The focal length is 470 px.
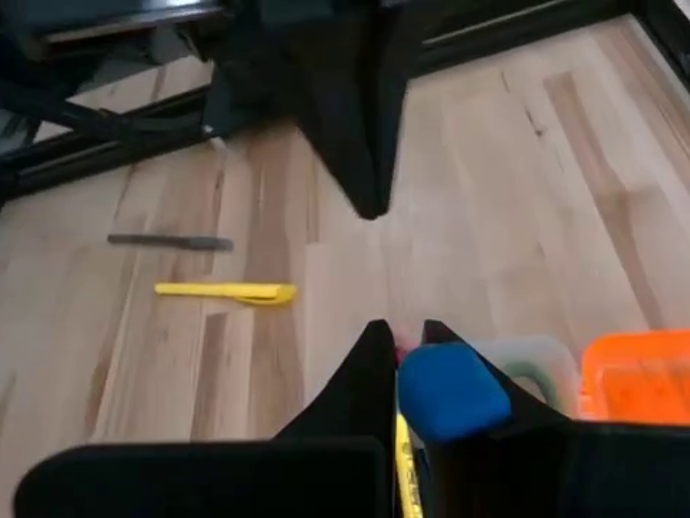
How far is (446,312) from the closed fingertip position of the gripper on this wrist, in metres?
0.214

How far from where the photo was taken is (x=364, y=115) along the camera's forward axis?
0.530 ft

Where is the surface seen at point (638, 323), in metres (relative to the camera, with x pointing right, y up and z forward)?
(0.176, -0.038, 0.272)

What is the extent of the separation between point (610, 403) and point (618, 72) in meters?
0.276

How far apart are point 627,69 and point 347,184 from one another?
0.332 metres

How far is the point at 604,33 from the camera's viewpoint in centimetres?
40.1

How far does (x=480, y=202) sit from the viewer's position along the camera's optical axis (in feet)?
1.155

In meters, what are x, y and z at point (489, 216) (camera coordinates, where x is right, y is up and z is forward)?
(0.108, 0.032, 0.343)

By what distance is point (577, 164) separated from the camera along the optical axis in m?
0.342

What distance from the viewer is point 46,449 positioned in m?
0.362

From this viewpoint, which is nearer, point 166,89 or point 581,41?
point 581,41

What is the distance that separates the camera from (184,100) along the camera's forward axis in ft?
1.721

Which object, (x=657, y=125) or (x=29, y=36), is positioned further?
(x=657, y=125)

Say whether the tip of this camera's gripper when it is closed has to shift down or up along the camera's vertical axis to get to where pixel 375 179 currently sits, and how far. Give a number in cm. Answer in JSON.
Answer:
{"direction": "up", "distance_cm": 4.8}

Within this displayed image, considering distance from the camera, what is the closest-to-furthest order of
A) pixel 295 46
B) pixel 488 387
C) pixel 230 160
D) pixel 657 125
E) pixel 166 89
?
pixel 488 387 → pixel 295 46 → pixel 657 125 → pixel 230 160 → pixel 166 89

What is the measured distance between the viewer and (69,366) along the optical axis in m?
0.400

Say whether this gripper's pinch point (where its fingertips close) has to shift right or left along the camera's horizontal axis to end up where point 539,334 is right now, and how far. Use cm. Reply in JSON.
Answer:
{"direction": "right", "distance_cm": 10.8}

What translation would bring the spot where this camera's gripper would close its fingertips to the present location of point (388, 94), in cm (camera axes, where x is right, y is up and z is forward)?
(0.1, 7.5, 5.0)

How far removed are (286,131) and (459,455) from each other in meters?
0.439

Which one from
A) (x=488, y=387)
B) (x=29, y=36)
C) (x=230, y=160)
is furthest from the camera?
(x=230, y=160)

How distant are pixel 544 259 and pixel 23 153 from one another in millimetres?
603

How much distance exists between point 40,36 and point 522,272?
11.29 inches

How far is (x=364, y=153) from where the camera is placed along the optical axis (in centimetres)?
16.3

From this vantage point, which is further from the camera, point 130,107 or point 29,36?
point 130,107

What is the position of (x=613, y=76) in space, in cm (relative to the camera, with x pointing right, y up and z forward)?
(22.1, 15.0, 37.3)

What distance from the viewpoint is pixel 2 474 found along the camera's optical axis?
0.363 metres

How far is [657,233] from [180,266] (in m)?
0.372
